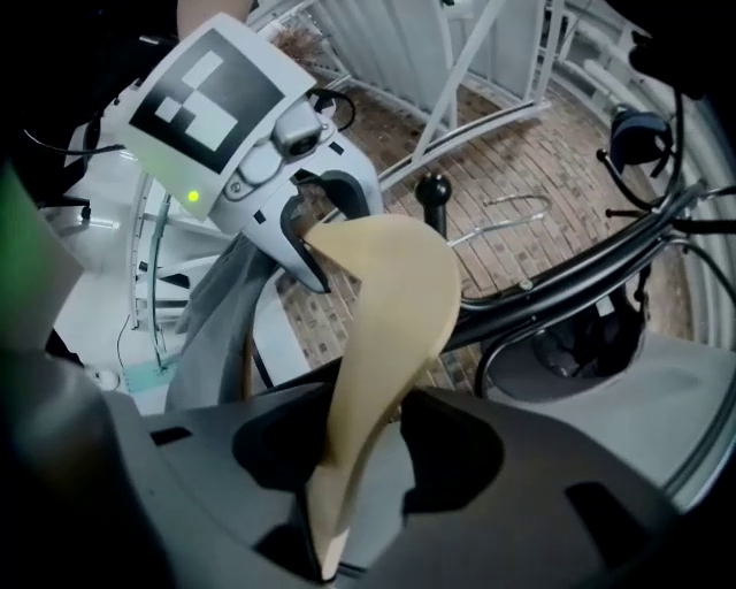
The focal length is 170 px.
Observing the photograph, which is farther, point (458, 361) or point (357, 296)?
point (357, 296)

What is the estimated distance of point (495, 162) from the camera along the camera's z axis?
0.490 meters

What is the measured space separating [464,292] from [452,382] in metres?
0.328

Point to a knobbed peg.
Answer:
(435,190)

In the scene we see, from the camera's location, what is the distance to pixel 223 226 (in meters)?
0.092

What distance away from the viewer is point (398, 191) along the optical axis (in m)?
0.640

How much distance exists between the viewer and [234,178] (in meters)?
0.077

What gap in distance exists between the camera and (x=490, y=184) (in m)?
0.506

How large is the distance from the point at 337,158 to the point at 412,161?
0.577 m

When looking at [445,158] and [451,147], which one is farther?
[445,158]

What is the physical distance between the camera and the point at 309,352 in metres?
0.792

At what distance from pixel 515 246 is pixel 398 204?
463 mm

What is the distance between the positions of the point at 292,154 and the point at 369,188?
0.062 meters

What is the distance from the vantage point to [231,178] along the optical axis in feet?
0.248

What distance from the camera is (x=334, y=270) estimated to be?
0.741 metres

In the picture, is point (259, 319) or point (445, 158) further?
point (259, 319)

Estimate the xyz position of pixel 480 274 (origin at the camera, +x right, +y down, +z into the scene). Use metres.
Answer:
(0.380, -0.068, 0.534)

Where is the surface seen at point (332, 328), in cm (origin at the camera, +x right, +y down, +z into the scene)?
(-15.7, 14.9, 74.0)
